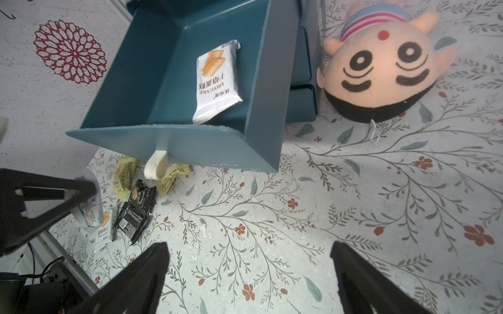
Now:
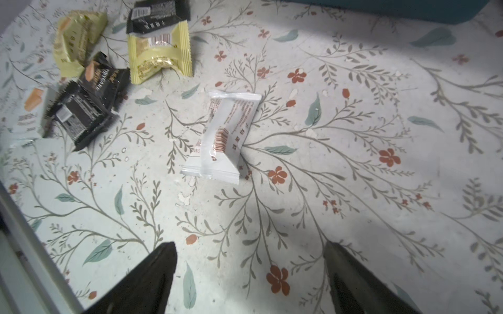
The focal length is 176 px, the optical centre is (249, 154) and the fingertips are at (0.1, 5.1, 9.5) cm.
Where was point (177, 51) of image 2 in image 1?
[180, 164]
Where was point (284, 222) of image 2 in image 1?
[247, 256]
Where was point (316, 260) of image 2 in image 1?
[265, 274]
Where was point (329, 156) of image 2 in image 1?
[264, 211]
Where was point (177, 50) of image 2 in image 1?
[180, 164]
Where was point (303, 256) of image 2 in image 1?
[258, 274]
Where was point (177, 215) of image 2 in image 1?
[192, 269]
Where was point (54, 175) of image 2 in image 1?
[120, 264]
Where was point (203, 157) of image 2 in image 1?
[201, 229]
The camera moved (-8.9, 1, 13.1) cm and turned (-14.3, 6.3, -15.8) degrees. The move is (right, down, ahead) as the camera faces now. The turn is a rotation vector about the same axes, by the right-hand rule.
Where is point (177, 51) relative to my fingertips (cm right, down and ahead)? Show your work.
In image 1: (180, 164)
Lens distortion: small, but non-square pixels can throw off triangulation
Estimated depth: about 19.6 cm
Right of the camera: about -8.0 cm
Down from the camera: about -10.7 cm
Offset = (right, down, depth) - fingertips = (-8.0, -10.7, 19.6) - (0.1, 5.1, 9.5) = (-8.1, -15.8, 10.1) cm
Between the fingers? no
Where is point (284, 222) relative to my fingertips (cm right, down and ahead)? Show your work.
In image 1: (247, 256)
Lens distortion: small
With the camera's turn undone = (247, 256) rotated by (14.3, -6.3, 15.8) degrees = (209, 199)
Shift in x = 209 - 284 = -75 px
Pixels from centre = 209 - 249 = -40 px
Depth = (focal length * move right - pixels from centre * move ahead) / shift = (176 * (-8.9) - (-40) * 13.1) / (-75) = (-1566.4 - (-524)) / (-75) = -1042.4 / (-75) = 13.9 cm
Right of the camera: about 2.8 cm
Down from the camera: about 5.1 cm
Offset = (right, down, depth) - fingertips = (2.8, 5.1, 13.9) - (0.1, 5.1, 9.5) = (2.7, 0.0, 4.4) cm
Between the fingers? no
